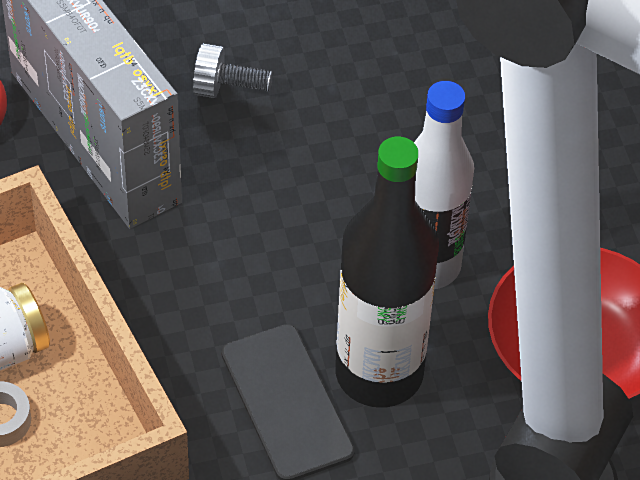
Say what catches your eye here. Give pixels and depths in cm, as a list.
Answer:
- jar [20,326]: 184.0 cm
- box [100,100]: 187.5 cm

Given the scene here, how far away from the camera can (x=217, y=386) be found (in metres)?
1.881

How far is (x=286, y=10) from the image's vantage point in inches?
83.94

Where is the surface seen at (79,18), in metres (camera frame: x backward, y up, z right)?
(-1.914, 0.191, -0.208)

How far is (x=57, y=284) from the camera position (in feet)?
6.348

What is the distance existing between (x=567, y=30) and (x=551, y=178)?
16.3cm

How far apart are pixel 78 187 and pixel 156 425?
0.296 meters

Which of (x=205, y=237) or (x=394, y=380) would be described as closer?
(x=394, y=380)

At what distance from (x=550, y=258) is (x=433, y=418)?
1.223 ft

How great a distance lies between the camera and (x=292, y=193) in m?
2.003

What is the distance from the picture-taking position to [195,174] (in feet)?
6.605

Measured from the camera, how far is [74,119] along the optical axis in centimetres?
196.7

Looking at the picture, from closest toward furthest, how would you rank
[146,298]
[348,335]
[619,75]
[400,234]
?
[400,234] → [348,335] → [146,298] → [619,75]

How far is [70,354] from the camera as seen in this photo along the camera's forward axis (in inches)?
74.52

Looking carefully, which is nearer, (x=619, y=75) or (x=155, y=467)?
(x=155, y=467)

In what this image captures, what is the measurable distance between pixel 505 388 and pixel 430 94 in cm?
27.6

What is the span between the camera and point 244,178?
201.2cm

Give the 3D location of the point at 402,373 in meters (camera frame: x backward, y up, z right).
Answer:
(-1.836, -0.111, 0.068)
